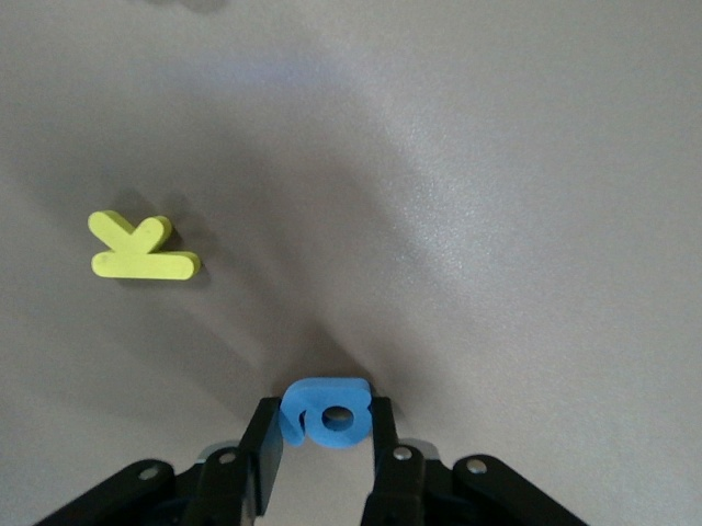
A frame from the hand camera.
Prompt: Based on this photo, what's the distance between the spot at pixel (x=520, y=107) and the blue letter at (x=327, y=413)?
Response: 12.6 cm

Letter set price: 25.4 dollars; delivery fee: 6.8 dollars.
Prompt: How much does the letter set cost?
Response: The letter set costs 25.4 dollars.

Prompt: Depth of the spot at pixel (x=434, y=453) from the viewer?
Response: 16.1 cm

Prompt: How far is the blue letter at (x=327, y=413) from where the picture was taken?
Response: 15.7 cm

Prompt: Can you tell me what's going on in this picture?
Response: A black gripper holds a blue letter-shaped piece above a plain grey surface, with a yellow letter-shaped piece lying nearby.

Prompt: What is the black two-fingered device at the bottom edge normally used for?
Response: Gripping and picking up objects

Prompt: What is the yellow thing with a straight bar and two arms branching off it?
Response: It is a toy letter shaped like a K, lying on its side.

